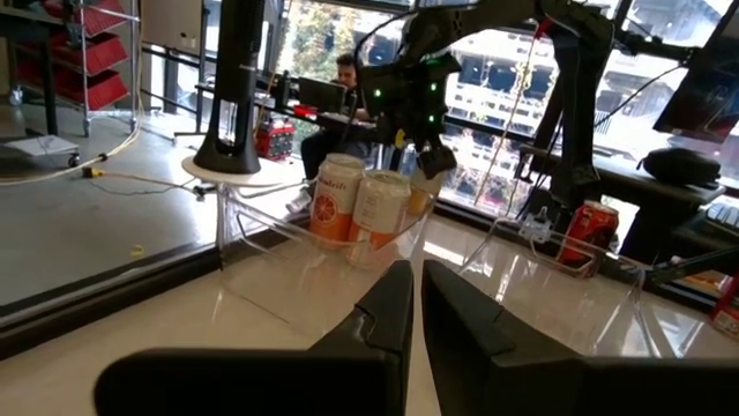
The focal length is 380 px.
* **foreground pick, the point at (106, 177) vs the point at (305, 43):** point at (106, 177)
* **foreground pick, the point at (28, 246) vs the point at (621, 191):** point at (621, 191)
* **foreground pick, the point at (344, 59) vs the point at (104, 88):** point at (344, 59)
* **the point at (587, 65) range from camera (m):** 0.57
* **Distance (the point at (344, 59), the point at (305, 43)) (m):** 0.86
